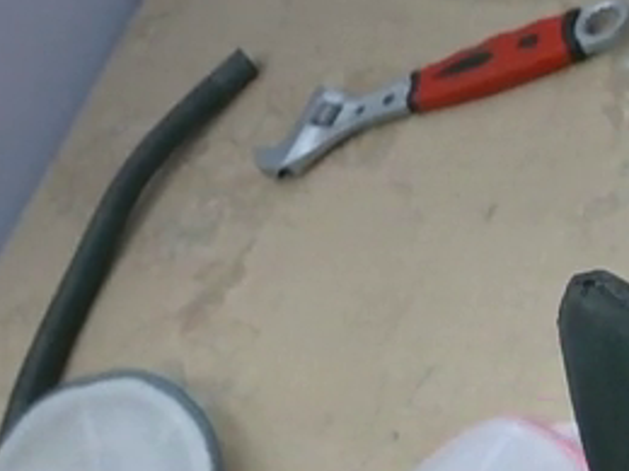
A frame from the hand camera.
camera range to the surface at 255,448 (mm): 558
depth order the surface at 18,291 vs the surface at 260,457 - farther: surface at 18,291
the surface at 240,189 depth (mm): 697
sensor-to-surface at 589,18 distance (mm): 564
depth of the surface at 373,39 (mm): 697
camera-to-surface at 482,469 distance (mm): 413
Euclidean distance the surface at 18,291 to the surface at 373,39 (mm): 338
